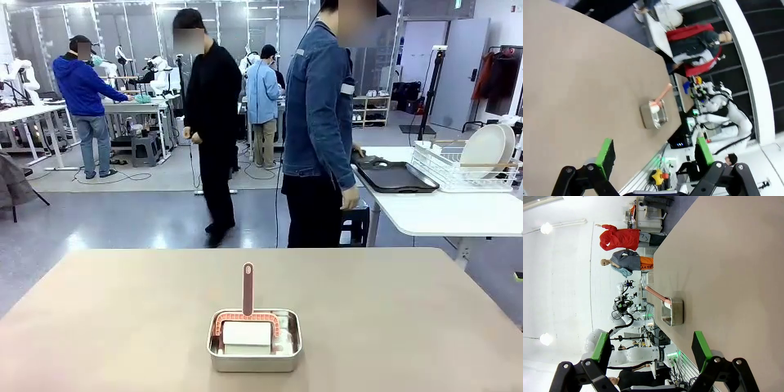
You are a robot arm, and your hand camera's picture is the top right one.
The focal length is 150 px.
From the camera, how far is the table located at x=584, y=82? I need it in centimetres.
38.5 centimetres

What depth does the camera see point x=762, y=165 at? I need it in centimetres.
266.4 centimetres

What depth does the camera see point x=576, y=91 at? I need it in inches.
13.8 inches

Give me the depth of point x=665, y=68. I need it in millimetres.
1220 millimetres

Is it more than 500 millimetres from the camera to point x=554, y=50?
no

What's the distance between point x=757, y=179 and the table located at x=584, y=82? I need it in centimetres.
352.6 centimetres

